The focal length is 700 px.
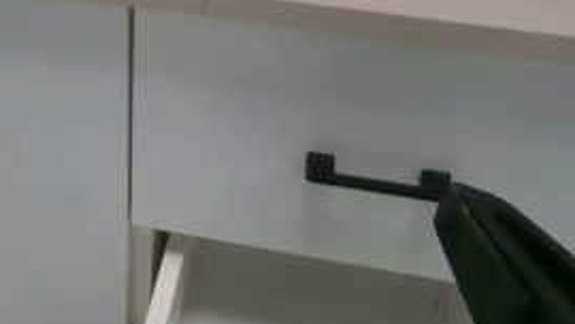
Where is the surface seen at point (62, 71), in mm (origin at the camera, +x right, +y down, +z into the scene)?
(-159, -65, 486)

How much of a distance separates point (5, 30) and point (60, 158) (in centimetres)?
11.7

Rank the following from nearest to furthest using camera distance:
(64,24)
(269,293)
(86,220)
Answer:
(64,24)
(86,220)
(269,293)

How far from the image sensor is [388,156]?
0.522 metres

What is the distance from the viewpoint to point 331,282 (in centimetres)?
80.4

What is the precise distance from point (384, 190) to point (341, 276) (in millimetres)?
312

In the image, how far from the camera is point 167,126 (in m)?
0.514

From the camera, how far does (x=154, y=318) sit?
574 millimetres

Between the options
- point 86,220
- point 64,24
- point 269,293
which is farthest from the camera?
point 269,293

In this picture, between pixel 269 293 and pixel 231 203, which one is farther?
pixel 269 293

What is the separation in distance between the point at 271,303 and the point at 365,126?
12.77 inches

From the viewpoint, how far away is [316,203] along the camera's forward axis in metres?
0.554

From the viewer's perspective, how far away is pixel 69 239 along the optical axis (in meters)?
0.604

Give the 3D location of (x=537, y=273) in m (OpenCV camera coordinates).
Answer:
(0.037, 0.017, 0.115)

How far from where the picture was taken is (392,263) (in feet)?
1.927

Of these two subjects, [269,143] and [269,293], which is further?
[269,293]

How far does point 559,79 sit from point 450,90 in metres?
0.060

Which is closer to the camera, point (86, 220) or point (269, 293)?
point (86, 220)

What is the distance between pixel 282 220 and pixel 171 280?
117 millimetres

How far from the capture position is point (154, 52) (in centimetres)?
47.1

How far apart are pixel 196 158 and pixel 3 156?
16.2 centimetres

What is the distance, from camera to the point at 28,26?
463 mm

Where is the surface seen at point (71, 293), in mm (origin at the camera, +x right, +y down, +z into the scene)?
(-210, 127, 652)
